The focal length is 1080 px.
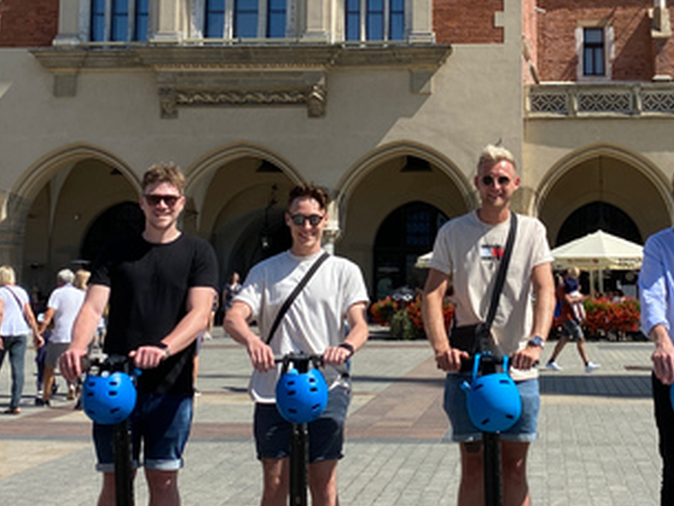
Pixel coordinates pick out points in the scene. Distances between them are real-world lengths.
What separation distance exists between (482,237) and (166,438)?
1.47m

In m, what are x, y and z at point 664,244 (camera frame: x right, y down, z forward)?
(1.30, -0.03, 4.17)

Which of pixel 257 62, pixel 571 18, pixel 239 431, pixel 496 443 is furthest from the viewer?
pixel 571 18

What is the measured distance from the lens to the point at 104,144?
2509 cm

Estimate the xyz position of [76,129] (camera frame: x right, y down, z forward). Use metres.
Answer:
(-5.73, -2.79, 25.24)

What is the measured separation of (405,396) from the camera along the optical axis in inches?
512

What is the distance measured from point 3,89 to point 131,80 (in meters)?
2.95

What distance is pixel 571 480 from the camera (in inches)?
298

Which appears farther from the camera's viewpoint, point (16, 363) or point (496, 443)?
point (16, 363)

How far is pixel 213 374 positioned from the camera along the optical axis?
653 inches

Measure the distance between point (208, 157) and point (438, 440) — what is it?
1579cm

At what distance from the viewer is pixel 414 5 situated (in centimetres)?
2397

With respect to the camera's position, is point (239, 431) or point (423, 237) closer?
point (239, 431)

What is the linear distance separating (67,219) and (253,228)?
187 inches

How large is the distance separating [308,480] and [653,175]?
832 inches

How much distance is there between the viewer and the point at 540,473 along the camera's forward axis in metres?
7.79

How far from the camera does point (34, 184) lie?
84.1 feet

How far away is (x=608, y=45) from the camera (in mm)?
27996

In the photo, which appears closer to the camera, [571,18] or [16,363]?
[16,363]

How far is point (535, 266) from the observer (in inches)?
163

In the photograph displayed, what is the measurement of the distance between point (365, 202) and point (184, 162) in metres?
5.49

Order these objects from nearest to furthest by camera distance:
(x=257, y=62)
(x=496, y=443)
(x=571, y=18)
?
(x=496, y=443), (x=257, y=62), (x=571, y=18)

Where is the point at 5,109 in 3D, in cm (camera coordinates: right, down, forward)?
(-733, -325, 2555)
